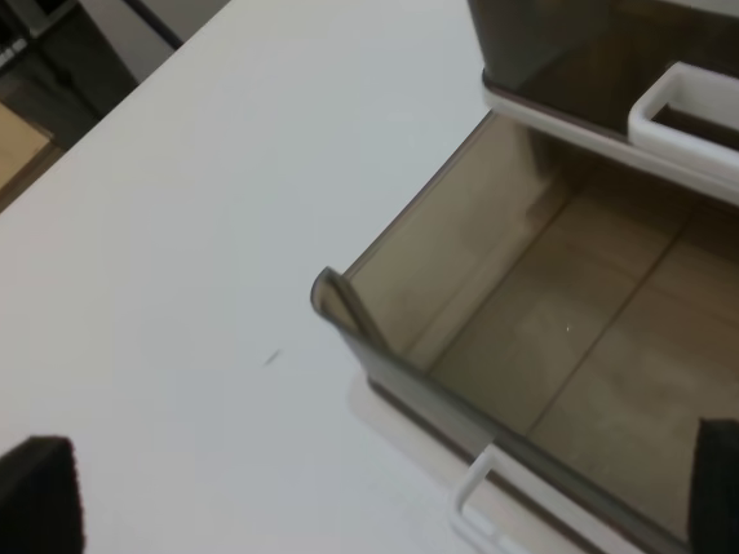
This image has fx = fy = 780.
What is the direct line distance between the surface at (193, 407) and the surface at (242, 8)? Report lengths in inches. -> About 15.3 in.
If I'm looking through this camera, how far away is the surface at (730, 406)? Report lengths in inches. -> About 15.6 in.
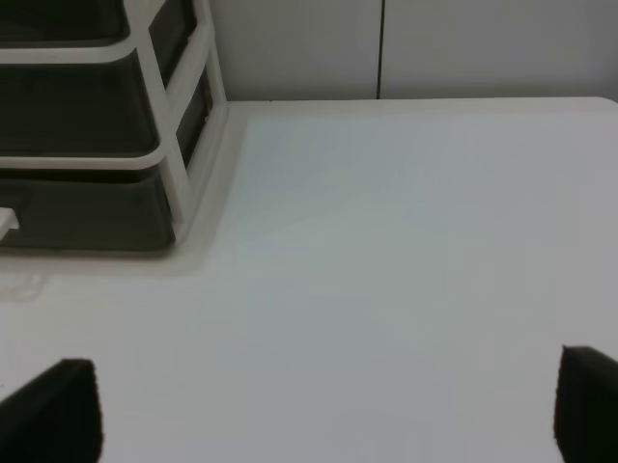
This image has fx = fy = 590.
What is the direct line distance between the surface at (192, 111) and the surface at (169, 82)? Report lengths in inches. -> About 3.1 in.
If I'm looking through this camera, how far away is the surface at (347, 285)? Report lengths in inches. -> About 20.1 in.
